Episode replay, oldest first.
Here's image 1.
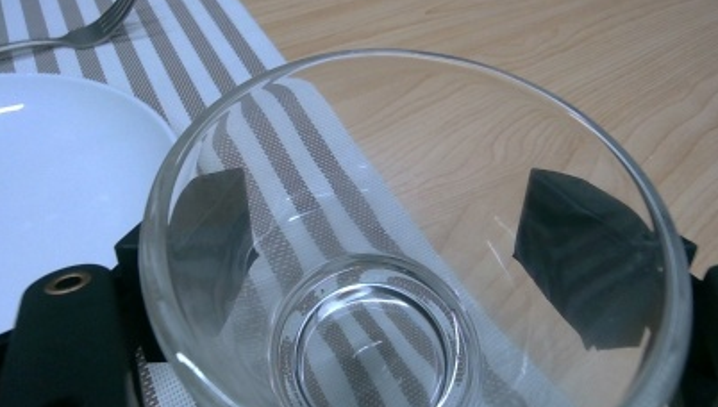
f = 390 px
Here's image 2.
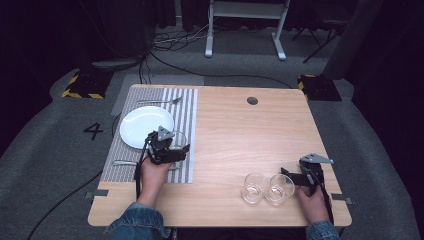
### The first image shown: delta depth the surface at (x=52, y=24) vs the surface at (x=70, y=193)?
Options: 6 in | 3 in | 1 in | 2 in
3 in

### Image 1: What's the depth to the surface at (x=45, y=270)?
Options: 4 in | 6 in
6 in

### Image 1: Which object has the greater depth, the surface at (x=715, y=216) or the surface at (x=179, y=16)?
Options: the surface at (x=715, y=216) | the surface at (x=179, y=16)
the surface at (x=179, y=16)

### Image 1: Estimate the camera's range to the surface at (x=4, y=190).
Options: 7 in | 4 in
7 in

